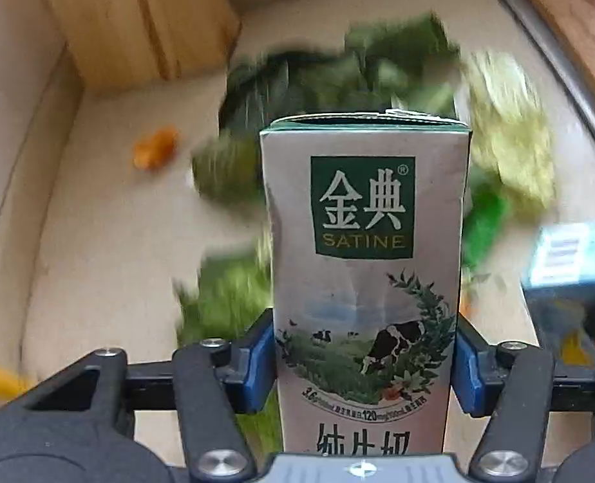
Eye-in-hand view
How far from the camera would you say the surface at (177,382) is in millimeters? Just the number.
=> 89
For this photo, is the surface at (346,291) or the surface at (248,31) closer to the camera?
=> surface at (346,291)
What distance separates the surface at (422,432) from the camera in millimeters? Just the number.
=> 117
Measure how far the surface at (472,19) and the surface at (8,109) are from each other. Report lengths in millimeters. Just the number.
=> 427
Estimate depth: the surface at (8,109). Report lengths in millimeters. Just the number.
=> 374
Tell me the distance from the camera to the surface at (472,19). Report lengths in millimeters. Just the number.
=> 361
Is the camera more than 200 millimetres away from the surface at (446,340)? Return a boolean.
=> False
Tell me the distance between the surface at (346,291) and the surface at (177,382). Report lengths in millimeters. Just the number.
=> 46
